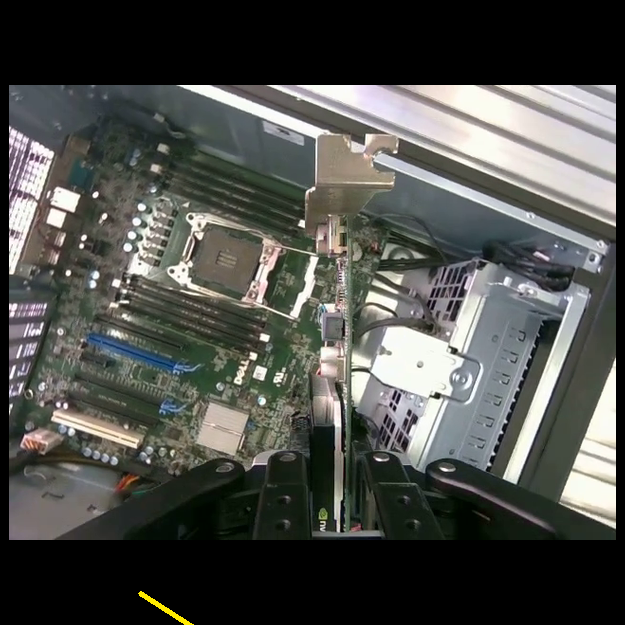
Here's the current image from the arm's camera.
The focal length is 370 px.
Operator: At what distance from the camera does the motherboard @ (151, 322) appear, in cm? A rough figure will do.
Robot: Around 37cm.
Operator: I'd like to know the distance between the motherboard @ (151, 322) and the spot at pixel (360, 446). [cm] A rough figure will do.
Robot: Around 30cm.
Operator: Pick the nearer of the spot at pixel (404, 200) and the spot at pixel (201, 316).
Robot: The spot at pixel (404, 200).
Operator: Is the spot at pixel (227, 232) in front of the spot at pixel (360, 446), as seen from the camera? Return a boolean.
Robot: False
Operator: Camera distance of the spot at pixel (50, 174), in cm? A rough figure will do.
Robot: Around 32cm.
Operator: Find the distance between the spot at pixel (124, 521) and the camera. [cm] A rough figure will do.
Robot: Around 8cm.
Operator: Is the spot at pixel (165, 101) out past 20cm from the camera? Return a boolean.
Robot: True
